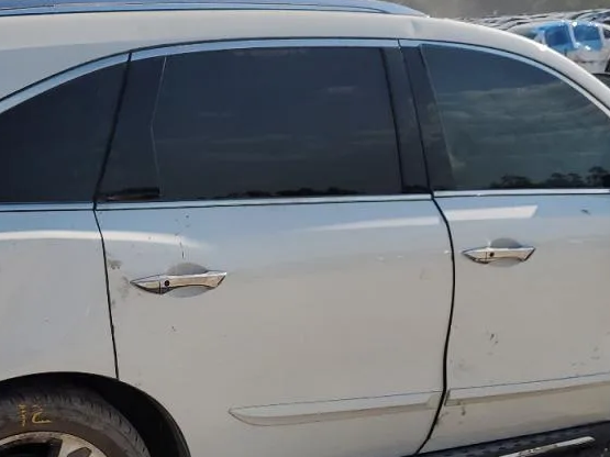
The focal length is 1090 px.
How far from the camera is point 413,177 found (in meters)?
3.65

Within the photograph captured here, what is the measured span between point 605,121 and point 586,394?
3.28ft

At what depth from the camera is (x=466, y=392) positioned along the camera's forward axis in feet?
12.3

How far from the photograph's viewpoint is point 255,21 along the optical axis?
11.5 ft

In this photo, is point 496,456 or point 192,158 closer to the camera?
point 192,158

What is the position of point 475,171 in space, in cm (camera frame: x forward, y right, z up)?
(379, 57, 19)

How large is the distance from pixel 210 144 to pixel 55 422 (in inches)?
37.4

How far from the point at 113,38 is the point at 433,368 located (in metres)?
1.49

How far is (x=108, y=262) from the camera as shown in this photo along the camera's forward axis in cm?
299

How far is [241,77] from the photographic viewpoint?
341 centimetres

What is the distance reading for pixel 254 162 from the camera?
3.37 m

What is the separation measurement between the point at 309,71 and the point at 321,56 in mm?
74

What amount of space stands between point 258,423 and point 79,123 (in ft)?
3.49

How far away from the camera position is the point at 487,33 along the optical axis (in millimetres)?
3967

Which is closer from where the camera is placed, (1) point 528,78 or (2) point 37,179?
(2) point 37,179

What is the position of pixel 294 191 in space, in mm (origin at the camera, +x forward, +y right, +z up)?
(3408, -37, 113)

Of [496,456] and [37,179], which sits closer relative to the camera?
[37,179]

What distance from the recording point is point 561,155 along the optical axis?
402cm

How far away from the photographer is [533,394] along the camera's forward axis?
394cm

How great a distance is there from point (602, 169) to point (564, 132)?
21 centimetres

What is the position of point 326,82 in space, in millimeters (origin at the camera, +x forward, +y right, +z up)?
(3565, 66, 464)
